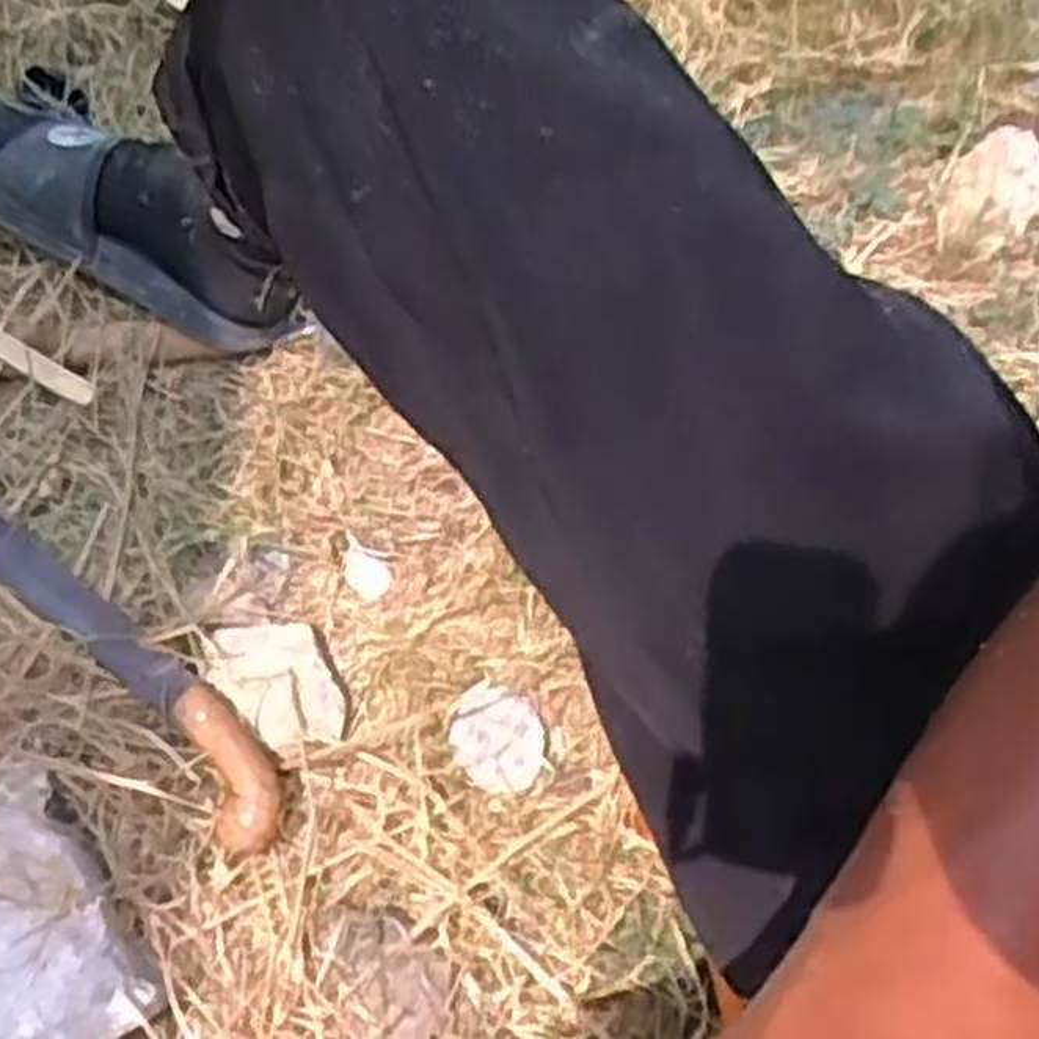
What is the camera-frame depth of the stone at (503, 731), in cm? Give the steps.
Opposite edges: (495, 683), (495, 795)
Real size across the line of sight ≈ 6.5 cm
Size in the image = 795 - 683 = 112 px
Focal length ≈ 1250 px
Depth = focal length × real size / size in the image = 1250 × 6.5 / 112 = 72.5 cm
